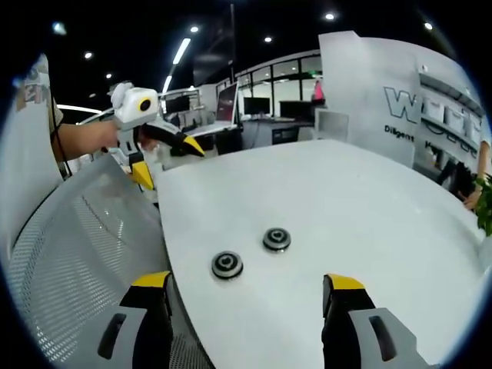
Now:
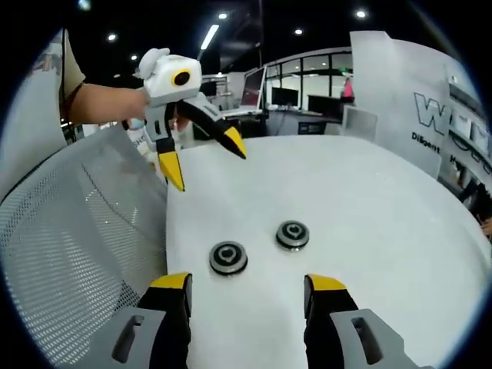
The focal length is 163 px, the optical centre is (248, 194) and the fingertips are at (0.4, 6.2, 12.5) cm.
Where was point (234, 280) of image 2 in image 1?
[234, 283]
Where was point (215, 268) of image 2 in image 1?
[217, 274]
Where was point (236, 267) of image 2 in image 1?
[234, 271]
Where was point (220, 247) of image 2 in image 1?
[219, 257]
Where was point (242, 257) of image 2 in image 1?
[238, 262]
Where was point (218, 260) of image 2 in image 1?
[219, 267]
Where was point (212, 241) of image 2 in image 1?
[212, 253]
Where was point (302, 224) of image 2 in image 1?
[284, 230]
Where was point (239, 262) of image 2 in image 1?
[236, 267]
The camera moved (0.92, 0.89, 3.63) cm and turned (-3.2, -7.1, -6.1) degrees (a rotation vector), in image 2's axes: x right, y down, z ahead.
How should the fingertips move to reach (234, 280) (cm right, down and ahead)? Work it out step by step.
Same point in image 1: (234, 283)
Lens distortion: too large to triangulate
Depth by eye ~ 16.3 cm
Right of the camera ~ -1.5 cm
Down from the camera ~ 9.6 cm
From the fingertips = (right, down, depth) - fingertips = (-1.5, 9.6, 16.3) - (0.4, 6.2, 12.5) = (-1.9, 3.4, 3.8) cm
Between the fingers? no
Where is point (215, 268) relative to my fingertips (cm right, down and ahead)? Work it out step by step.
Same point in image 1: (217, 274)
Lens distortion: too large to triangulate
Depth by eye ~ 16.0 cm
Right of the camera ~ -3.5 cm
Down from the camera ~ 8.0 cm
From the fingertips = (right, down, depth) - fingertips = (-3.5, 8.0, 16.0) - (0.4, 6.2, 12.5) = (-3.9, 1.8, 3.5) cm
Between the fingers? no
